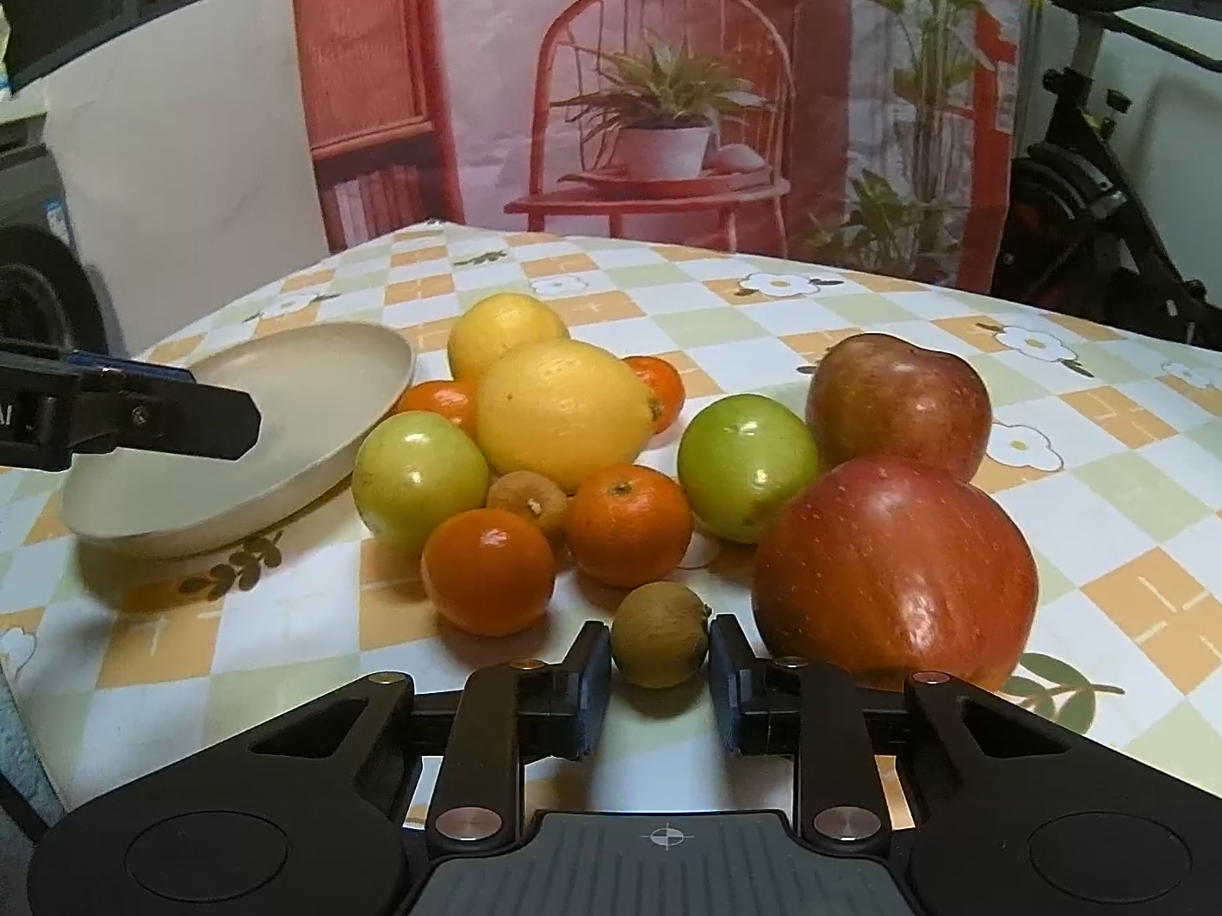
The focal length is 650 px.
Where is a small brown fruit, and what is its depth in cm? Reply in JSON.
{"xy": [661, 630], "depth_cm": 14.1}
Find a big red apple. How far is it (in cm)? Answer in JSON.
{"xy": [895, 568], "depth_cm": 12.3}
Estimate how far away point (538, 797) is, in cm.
14.0
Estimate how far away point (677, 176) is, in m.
0.929
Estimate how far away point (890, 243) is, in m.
1.093
